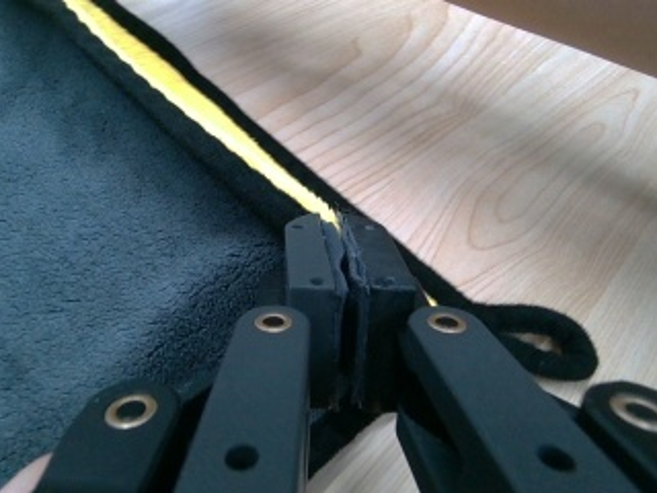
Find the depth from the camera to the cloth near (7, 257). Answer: 0.150 meters
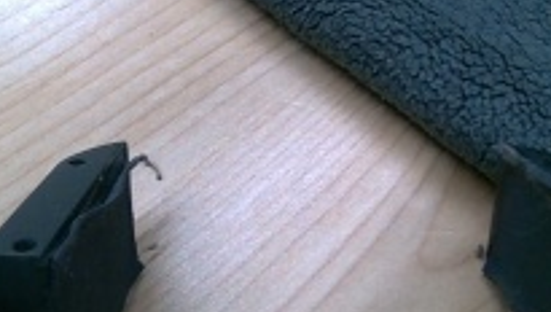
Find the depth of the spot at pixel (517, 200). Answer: 0.086 meters
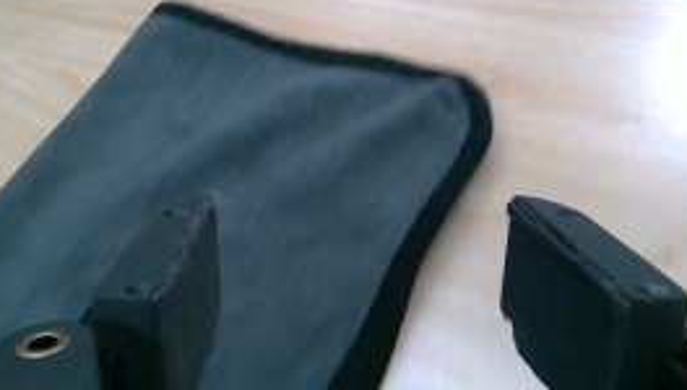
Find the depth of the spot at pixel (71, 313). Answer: 0.214 meters
